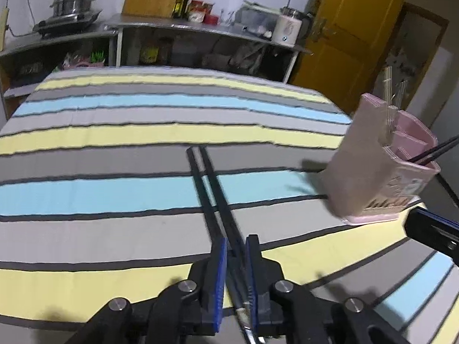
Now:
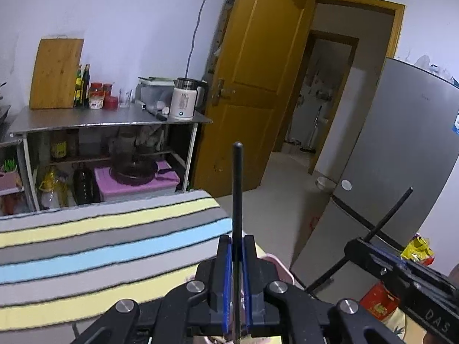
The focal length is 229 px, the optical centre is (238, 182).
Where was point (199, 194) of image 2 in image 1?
[315, 93]
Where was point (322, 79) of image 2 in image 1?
[408, 53]
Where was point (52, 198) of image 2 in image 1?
hidden
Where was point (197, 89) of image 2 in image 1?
[302, 20]
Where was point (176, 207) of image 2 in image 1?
[297, 93]
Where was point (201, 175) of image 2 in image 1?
hidden
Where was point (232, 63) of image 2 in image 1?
[334, 7]
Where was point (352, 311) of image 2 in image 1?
on the gripper
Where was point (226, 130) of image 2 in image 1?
[320, 69]
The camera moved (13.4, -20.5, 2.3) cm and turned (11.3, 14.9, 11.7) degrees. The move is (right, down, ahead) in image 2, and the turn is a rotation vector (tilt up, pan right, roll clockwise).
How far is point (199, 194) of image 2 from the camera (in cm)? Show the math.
In image 1: (315, 93)
Lens distortion: too large to triangulate
Depth ≈ 70.2 cm
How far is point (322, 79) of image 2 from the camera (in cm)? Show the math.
In image 1: (408, 53)
Lens distortion: too large to triangulate
Depth ≈ 344.6 cm
